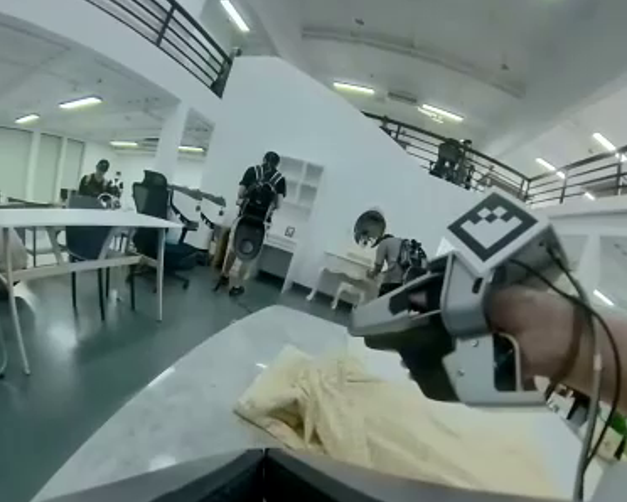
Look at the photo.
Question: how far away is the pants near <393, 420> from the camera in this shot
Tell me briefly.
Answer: Depth: 0.28 m.

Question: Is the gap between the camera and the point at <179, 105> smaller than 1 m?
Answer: no

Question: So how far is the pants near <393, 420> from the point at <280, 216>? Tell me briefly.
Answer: 3.79 m or so.

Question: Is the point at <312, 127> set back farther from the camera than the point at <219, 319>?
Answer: yes

